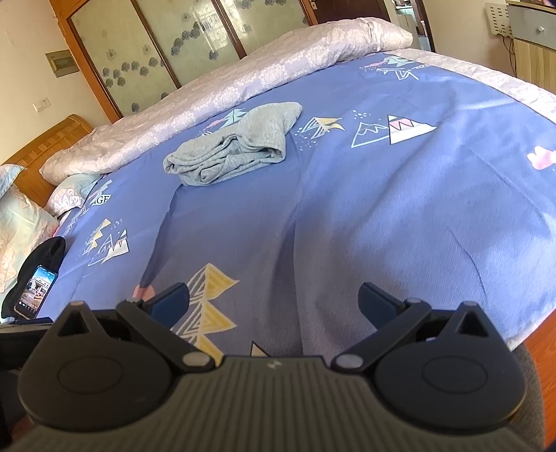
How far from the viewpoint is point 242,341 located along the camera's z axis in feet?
0.624

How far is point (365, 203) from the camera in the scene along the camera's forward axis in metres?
0.264

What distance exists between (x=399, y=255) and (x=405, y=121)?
0.911 ft

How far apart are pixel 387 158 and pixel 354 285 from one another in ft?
0.657

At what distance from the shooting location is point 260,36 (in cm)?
175.9

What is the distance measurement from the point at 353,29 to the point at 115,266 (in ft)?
3.427

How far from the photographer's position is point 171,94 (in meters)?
1.412

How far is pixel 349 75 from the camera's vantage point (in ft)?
2.173

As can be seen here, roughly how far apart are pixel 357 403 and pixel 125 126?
174.9 cm

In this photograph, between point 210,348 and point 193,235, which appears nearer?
point 210,348

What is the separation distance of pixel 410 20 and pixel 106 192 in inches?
123.87

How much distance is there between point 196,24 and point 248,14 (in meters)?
0.443

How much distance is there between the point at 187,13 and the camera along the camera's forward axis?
60.28 inches

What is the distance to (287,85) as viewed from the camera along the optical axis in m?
0.806

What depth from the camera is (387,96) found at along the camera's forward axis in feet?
1.517

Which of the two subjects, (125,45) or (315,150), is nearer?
(315,150)

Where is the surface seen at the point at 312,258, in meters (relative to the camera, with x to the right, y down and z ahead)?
(0.035, 0.033, 0.228)

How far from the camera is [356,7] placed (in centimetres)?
170.9

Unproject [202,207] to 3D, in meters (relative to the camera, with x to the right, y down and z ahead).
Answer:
(-0.115, -0.023, 0.410)

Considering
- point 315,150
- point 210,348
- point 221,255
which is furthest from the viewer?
point 315,150

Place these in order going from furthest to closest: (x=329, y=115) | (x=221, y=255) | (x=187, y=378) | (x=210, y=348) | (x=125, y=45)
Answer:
(x=125, y=45) → (x=329, y=115) → (x=221, y=255) → (x=210, y=348) → (x=187, y=378)

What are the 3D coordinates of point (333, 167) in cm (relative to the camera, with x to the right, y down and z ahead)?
(8.2, -7.4, 34.1)

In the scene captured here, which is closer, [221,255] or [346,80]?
[221,255]
